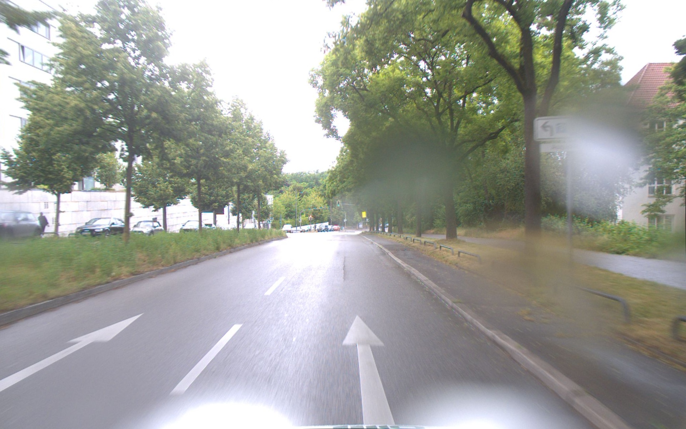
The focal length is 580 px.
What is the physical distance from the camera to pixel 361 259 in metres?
19.7

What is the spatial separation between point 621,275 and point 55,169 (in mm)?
27457

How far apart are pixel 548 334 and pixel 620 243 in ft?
44.0

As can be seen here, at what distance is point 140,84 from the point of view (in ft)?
55.4

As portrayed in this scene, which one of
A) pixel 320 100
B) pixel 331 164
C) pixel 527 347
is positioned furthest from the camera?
pixel 331 164

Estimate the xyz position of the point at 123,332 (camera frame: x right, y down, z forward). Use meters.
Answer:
(-2.90, 1.49, 7.44)

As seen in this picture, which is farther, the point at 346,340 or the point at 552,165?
the point at 552,165

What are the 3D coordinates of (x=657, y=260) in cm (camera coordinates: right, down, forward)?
(794, 122, 1481)

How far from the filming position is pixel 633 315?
23.7 ft

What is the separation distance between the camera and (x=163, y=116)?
15.8 m

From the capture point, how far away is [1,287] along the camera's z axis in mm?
9216

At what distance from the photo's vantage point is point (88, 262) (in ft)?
38.7

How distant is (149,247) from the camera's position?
16.7 m

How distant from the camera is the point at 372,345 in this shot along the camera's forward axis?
682 centimetres

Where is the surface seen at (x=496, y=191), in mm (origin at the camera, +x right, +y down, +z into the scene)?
(8817, -1081, 34307)

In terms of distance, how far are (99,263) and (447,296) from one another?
23.5 feet

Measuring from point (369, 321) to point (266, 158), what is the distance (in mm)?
27138

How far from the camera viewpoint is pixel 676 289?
9.64 metres

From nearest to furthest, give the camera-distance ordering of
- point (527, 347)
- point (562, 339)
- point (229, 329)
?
point (527, 347), point (562, 339), point (229, 329)

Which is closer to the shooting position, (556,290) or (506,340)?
(506,340)

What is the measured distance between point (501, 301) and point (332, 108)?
1486 cm

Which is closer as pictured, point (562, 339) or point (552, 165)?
point (562, 339)

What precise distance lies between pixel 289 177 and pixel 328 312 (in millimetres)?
32938
